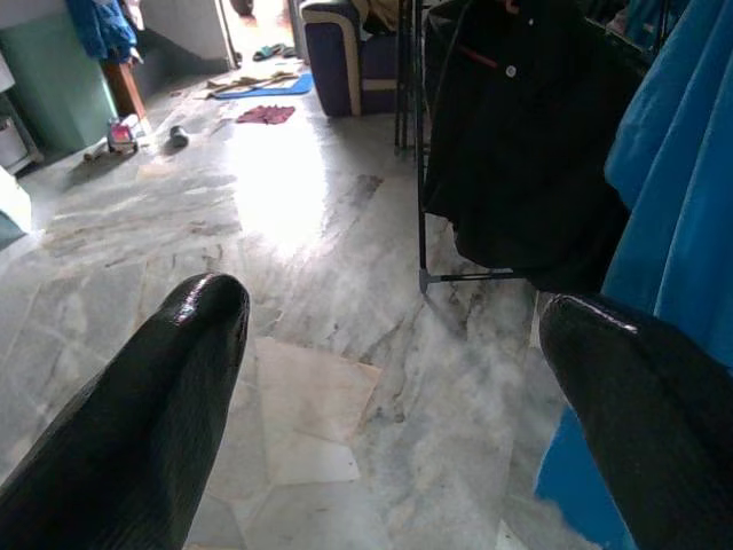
the camera and the spot at pixel column 436, row 41 less than 60in apart?
A. No
B. Yes
B.
Give me the depth of the spot at pixel column 394, row 488.
A. 33.1in
B. 63.0in
A.
How do the spot at pixel column 694, row 371 and the spot at pixel column 514, row 470 compare, which is closer to the camera?
A. the spot at pixel column 514, row 470
B. the spot at pixel column 694, row 371
B.
Could you estimate how far the spot at pixel column 632, row 414 is from the camera?
A. 2.8in
B. 0.8in
C. 1.5in
D. 0.4in
A.
Compute the depth of the spot at pixel column 641, row 468 in camera coordinates.
A. 2.7in
B. 1.3in
C. 0.6in
A.
What's the camera's distance to the spot at pixel column 469, row 511?
A. 69.5in
B. 31.8in
B.
What's the spatial distance between the spot at pixel column 469, row 511 and the spot at pixel column 641, row 468?
A. 33.2in
B. 19.2in
A.
